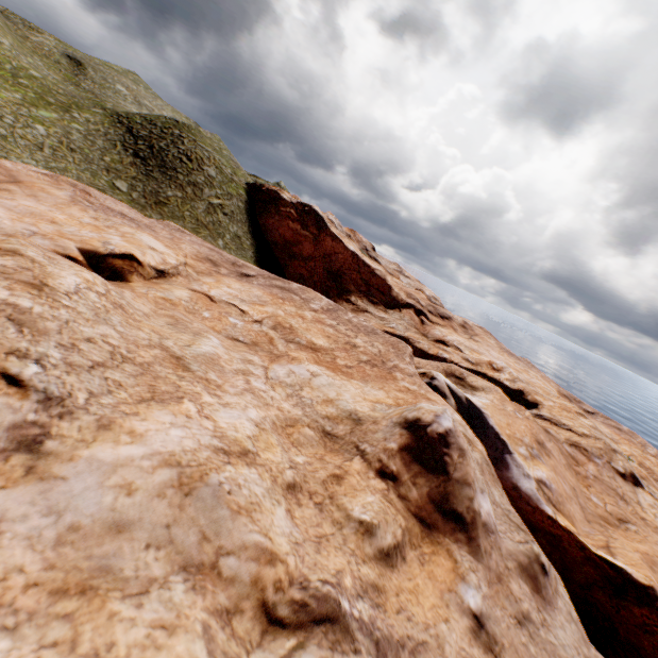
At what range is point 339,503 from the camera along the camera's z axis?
36.6ft

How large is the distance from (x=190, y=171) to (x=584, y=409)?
197 ft

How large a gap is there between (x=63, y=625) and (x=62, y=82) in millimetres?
63339

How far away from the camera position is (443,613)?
970 centimetres

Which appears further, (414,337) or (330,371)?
(414,337)

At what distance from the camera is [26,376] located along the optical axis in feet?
28.4

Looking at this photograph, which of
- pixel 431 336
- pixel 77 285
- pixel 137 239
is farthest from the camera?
pixel 431 336

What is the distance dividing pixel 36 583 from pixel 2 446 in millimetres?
3150

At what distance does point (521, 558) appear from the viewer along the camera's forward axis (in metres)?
12.8

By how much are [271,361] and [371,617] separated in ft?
39.0

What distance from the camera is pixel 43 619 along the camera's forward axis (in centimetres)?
527

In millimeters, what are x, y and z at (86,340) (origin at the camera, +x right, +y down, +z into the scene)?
(-7708, 374, 10785)

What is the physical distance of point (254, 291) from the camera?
25277mm

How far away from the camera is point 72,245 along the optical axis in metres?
17.5

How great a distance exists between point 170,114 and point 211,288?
6364 centimetres

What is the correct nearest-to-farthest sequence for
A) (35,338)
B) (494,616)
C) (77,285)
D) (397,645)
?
(397,645) < (35,338) < (494,616) < (77,285)

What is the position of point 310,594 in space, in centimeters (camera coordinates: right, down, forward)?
(-41, 610, 779)

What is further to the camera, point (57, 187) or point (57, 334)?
point (57, 187)

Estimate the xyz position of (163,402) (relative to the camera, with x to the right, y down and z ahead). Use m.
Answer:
(-5.17, 2.29, 10.58)

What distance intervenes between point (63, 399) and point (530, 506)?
21.1 m

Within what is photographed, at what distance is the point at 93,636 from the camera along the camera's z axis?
5.31m

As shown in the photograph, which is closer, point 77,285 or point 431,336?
point 77,285

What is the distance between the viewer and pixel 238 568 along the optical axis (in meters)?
7.54
